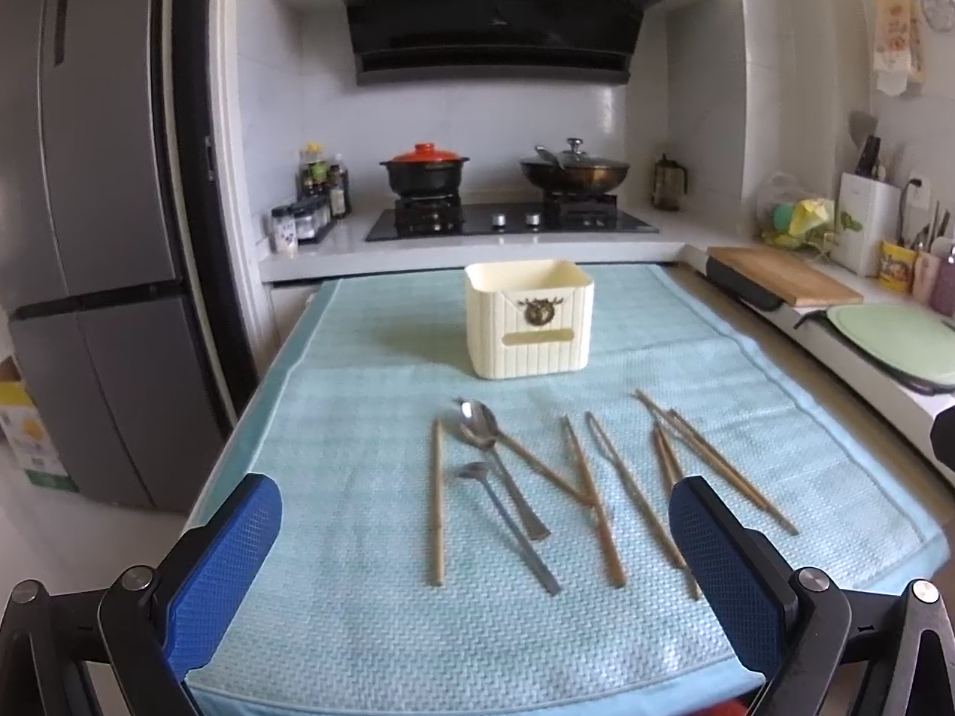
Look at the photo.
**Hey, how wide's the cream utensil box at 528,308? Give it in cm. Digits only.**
16.4

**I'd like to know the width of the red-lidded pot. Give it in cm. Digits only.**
20.0

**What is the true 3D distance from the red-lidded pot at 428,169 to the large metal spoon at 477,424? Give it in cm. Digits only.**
86.2

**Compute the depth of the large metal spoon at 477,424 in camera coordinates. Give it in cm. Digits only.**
50.9

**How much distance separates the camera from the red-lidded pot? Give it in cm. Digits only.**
115.9

